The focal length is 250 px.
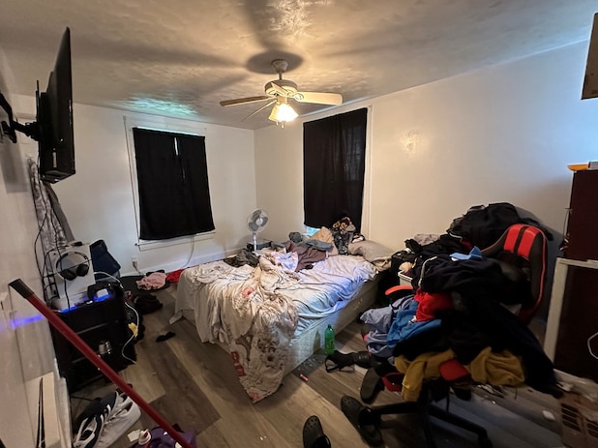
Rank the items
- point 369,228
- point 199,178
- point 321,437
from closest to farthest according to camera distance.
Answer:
point 321,437 → point 369,228 → point 199,178

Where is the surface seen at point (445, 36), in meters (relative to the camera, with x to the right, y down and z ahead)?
(1.06, -1.35, 1.79)

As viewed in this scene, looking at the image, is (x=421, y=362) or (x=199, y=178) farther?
(x=199, y=178)

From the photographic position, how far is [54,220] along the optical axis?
6.76ft

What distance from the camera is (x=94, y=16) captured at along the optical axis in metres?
1.49

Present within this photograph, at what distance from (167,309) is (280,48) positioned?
2863 millimetres

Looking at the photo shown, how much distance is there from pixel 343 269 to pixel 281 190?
2366mm

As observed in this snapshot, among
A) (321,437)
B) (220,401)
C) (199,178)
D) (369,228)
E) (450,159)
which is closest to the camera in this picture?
(321,437)

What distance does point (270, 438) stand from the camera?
1.48 metres

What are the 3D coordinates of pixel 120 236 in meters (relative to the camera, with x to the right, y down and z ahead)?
(-2.53, 0.18, 3.59)

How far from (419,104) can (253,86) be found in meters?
1.84

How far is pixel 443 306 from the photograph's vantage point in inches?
42.2

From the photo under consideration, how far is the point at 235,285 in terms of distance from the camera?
2.18 metres

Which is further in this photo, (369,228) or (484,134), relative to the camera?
(369,228)

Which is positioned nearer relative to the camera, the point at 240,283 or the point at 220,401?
the point at 220,401

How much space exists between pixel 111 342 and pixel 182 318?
0.78m

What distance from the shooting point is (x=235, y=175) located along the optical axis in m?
4.74

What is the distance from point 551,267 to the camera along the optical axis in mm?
2107

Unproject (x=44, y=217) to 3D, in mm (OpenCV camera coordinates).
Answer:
(-1989, -54, 1980)

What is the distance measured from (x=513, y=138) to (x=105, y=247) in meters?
4.59

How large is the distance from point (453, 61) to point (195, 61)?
222 centimetres

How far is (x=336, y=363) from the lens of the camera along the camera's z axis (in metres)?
2.00

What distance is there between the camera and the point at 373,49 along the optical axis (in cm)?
195
